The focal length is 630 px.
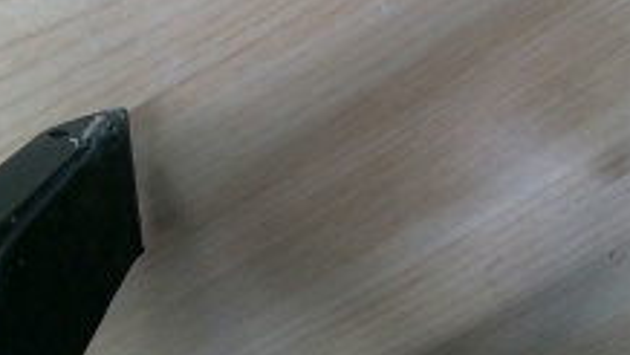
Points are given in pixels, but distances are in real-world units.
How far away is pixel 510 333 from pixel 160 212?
0.072 meters

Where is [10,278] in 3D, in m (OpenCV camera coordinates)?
(-0.031, 0.010, 0.066)

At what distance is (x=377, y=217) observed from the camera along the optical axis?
0.115m

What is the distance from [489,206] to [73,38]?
0.078m

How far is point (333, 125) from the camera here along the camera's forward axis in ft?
0.356

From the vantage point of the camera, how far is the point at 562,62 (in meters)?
0.104

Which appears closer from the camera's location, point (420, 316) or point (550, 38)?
point (550, 38)

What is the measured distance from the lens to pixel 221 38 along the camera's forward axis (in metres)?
0.103

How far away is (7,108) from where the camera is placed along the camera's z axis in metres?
0.108

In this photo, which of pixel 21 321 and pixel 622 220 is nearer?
pixel 21 321

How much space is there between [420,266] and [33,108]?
0.074m

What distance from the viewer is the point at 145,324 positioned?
125 mm

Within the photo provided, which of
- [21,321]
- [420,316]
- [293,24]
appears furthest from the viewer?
[420,316]

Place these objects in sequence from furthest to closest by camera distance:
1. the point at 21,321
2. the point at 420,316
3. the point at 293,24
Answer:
the point at 420,316
the point at 293,24
the point at 21,321

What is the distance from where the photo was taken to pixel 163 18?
102 millimetres

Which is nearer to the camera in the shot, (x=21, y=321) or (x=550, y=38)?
(x=21, y=321)

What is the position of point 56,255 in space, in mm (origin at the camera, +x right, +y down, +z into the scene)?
(-29, 9, 74)

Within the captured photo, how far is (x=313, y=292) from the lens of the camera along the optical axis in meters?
0.122

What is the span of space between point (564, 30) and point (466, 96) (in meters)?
0.020

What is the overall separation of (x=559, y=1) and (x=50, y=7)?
0.083m

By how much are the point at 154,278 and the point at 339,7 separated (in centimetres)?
6.1

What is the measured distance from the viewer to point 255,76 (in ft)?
0.346

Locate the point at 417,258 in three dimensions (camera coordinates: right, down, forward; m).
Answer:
(0.019, 0.015, 0.119)
